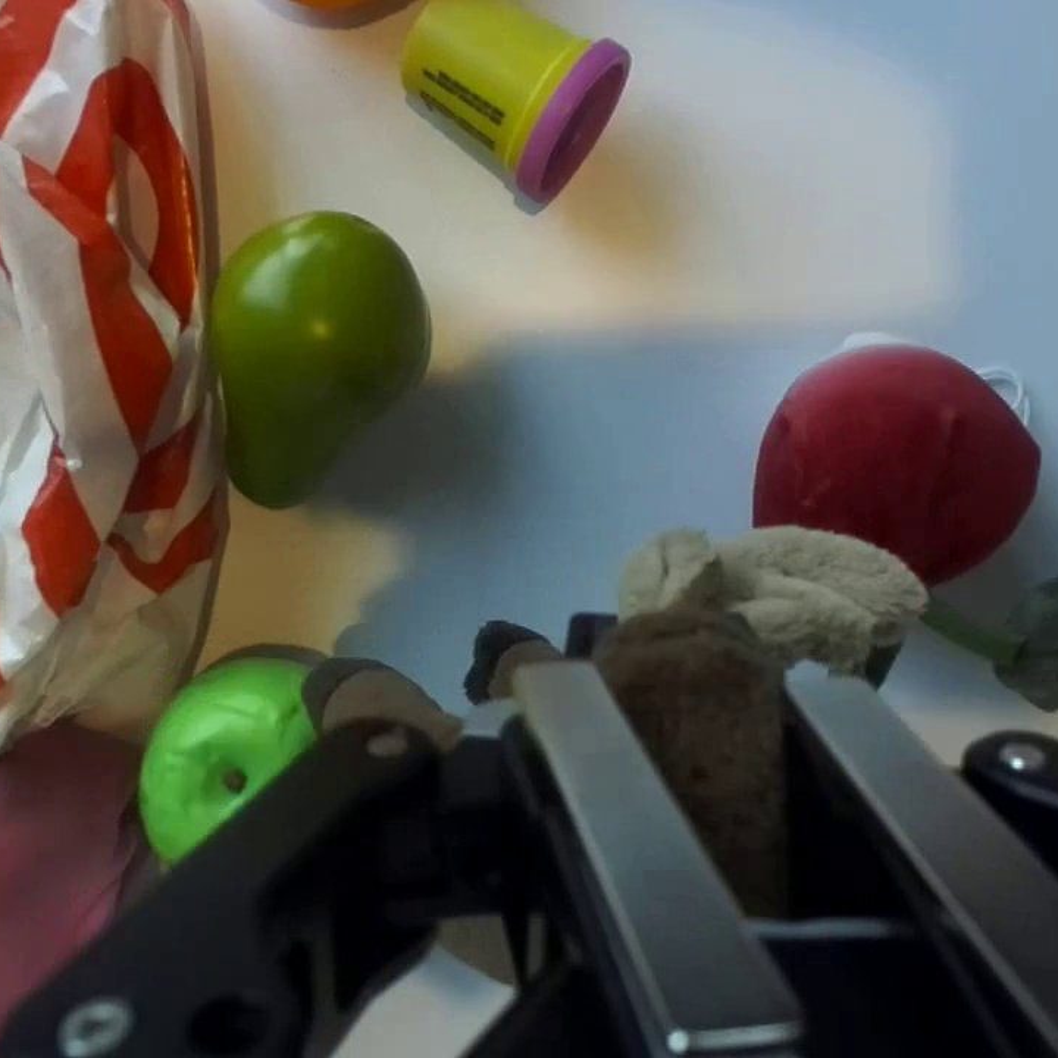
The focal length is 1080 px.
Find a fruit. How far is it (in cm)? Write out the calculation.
Position in the image: (319, 306)
Edge pixels: (301, 216), (338, 453)
Apparent span = √((338 − 301)² + (453 − 216)²) = 240 px
Real span ≈ 7.2 cm
Depth = focal length × real span ÷ apparent span = 1080 × 7.2 ÷ 240 = 32.4 cm
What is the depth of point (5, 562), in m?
0.313
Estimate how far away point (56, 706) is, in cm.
32.7
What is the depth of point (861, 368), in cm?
30.2
